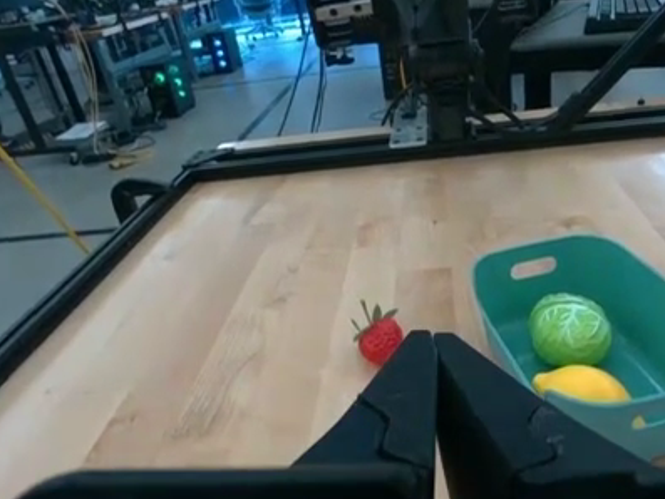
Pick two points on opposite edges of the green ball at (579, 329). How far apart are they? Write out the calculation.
Real span ≈ 4.7 cm
Edge pixels: (530, 329), (610, 329)
Span in the image = 610 − 530 = 80 px
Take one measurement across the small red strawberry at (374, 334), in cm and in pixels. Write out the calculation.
Real span ≈ 3.3 cm
Edge pixels: (365, 356), (384, 313)
Span in the image = √((384 − 365)² + (356 − 313)²) = 47 px
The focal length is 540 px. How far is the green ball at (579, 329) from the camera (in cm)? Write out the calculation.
Depth = focal length × real span / span in the image = 540 × 4.7 / 80 = 31.7 cm
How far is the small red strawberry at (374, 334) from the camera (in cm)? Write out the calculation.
Depth = focal length × real span / span in the image = 540 × 3.3 / 47 = 37.9 cm
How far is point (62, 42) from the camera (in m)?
3.722
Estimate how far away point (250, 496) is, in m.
0.036
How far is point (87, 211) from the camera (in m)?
3.057
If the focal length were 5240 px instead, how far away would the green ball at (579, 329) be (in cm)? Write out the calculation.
Depth = focal length × real span / span in the image = 5240 × 4.7 / 80 = 307.9 cm
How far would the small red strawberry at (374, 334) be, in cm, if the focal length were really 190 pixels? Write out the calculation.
Depth = focal length × real span / span in the image = 190 × 3.3 / 47 = 13.3 cm
